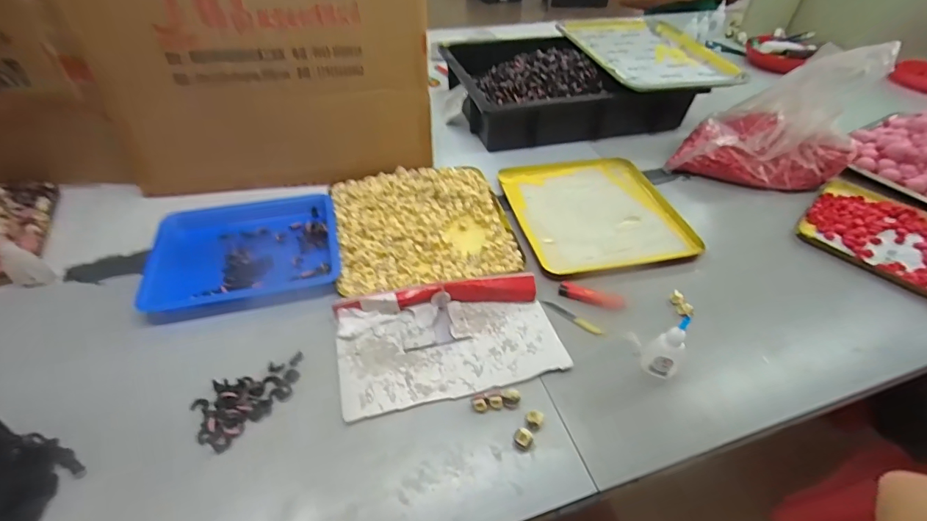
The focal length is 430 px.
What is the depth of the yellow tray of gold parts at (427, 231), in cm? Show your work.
Edge pixels: (335, 282), (523, 253)
Real span ≈ 26.2 cm
Span in the image = √((523 − 335)² + (282 − 253)²) = 190 px
Depth = focal length × real span ÷ span in the image = 430 × 26.2 ÷ 190 = 59.3 cm
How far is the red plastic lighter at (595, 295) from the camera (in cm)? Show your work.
Edge pixels: (558, 287), (624, 305)
Real span ≈ 8.4 cm
Span in the image = √((624 − 558)² + (305 − 287)²) = 68 px
Depth = focal length × real span ÷ span in the image = 430 × 8.4 ÷ 68 = 53.1 cm
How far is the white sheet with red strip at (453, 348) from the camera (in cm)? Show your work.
Edge pixels: (337, 369), (551, 323)
Real span ≈ 23.8 cm
Span in the image = √((551 − 337)² + (369 − 323)²) = 219 px
Depth = focal length × real span ÷ span in the image = 430 × 23.8 ÷ 219 = 46.7 cm
